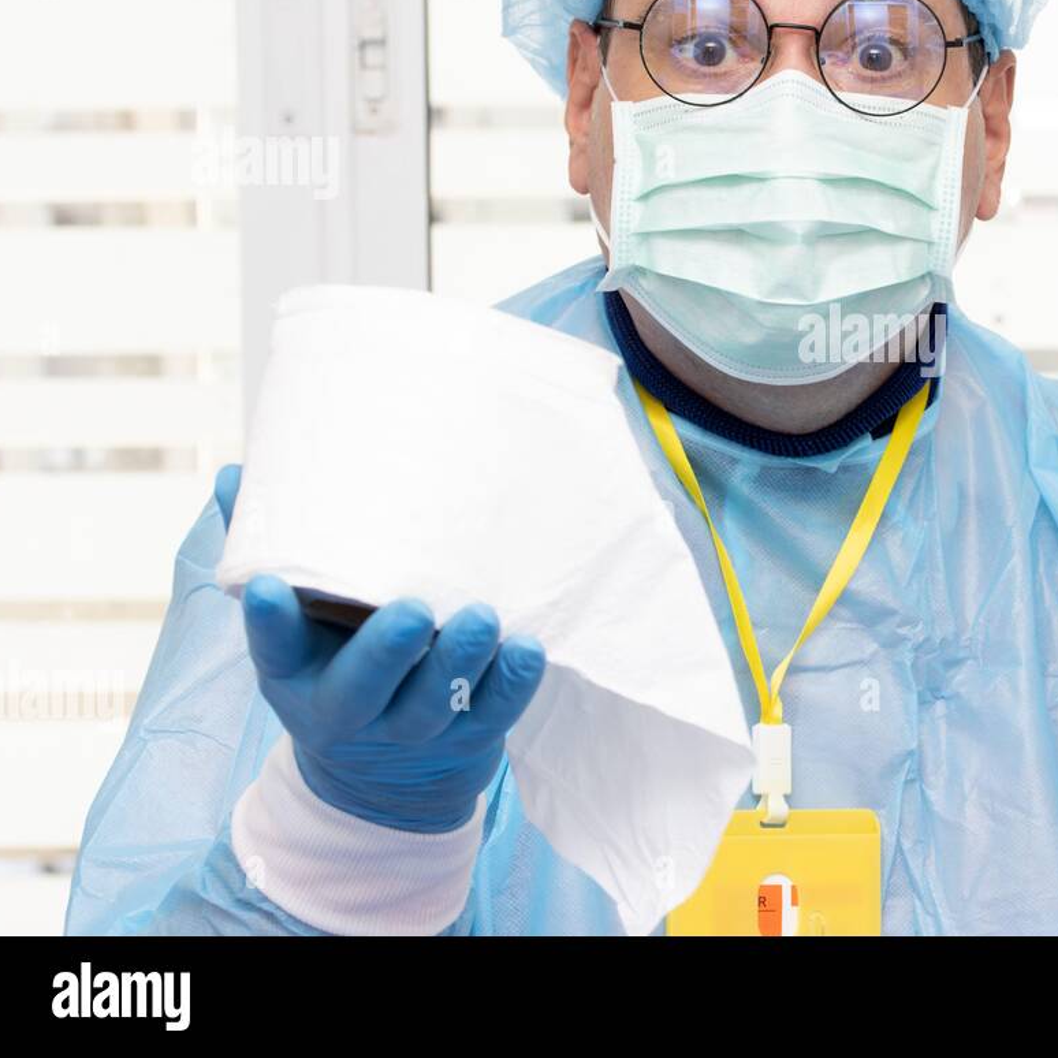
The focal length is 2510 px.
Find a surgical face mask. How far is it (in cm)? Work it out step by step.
Pixel: (783, 223)
Endpoints: (595, 223), (958, 226)
Span in pixels = sqrt((958 - 595)**2 + (226 - 223)**2) = 363 px
Physical span ~ 14.6 cm
Distance from the camera = focal length * physical span / span in pixels = 2510 * 14.6 / 363 = 101.0 cm
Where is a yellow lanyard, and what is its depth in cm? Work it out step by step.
Pixel: (829, 584)
Endpoints: (775, 822), (924, 384)
Span in pixels = sqrt((924 - 775)**2 + (822 - 384)**2) = 463 px
Physical span ~ 18.9 cm
Distance from the camera = focal length * physical span / span in pixels = 2510 * 18.9 / 463 = 102.5 cm
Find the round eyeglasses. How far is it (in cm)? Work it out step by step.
Pixel: (737, 47)
Endpoints: (595, 25), (968, 53)
Span in pixels = sqrt((968 - 595)**2 + (53 - 25)**2) = 374 px
Physical span ~ 15.3 cm
Distance from the camera = focal length * physical span / span in pixels = 2510 * 15.3 / 374 = 102.7 cm
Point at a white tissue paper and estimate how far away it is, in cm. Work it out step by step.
Pixel: (517, 537)
Endpoints: (304, 293), (719, 837)
Span in pixels = sqrt((719 - 304)**2 + (837 - 293)**2) = 684 px
Physical span ~ 22.6 cm
Distance from the camera = focal length * physical span / span in pixels = 2510 * 22.6 / 684 = 82.9 cm
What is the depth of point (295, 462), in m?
0.81
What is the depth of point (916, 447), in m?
1.06
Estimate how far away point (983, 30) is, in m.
1.09
